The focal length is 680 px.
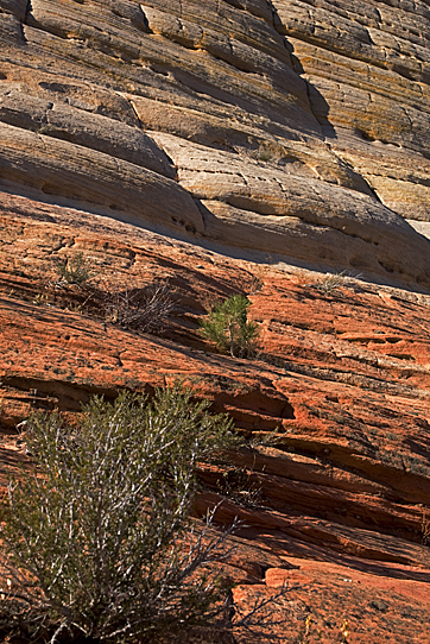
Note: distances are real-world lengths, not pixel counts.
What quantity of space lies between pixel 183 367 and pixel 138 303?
219 centimetres

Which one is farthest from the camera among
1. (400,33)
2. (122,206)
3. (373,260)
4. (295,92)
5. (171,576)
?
(400,33)

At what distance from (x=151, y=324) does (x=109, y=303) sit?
0.59 meters

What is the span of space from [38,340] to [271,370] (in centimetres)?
321

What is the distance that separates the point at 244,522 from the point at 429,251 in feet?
46.5

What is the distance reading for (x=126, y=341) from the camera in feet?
23.8

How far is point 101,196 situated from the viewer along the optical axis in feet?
44.0

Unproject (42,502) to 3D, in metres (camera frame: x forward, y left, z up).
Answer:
(3.42, 0.86, -0.89)

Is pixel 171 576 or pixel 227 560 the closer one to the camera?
pixel 171 576

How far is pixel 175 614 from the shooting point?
3.41 metres

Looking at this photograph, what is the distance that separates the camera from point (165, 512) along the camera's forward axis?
3.51 m

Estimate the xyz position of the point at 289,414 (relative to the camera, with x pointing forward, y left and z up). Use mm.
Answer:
(7245, -776, -960)

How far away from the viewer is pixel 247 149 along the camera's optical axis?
18.0 m

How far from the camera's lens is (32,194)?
12423mm

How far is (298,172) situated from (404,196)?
3.70 metres

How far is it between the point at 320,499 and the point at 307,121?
16.9 meters

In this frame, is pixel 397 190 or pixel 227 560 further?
pixel 397 190

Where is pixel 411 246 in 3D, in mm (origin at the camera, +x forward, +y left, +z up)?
(17884, -5129, 1980)

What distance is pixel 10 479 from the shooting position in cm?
348

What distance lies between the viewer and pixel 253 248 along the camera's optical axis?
15.3 metres

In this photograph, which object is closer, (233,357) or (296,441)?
(296,441)

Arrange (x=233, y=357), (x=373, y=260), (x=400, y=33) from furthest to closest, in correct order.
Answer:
(x=400, y=33), (x=373, y=260), (x=233, y=357)

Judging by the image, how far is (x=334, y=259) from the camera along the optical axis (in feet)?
53.9
